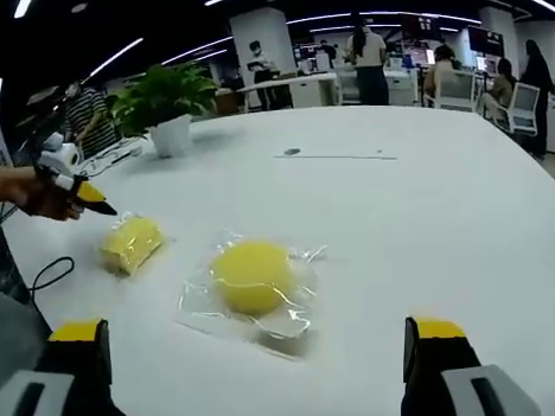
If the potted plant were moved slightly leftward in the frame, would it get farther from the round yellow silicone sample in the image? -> yes
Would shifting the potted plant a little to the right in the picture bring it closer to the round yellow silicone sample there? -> yes
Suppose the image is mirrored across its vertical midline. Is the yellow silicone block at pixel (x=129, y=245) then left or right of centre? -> right
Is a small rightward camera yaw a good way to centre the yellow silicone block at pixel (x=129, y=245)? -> no
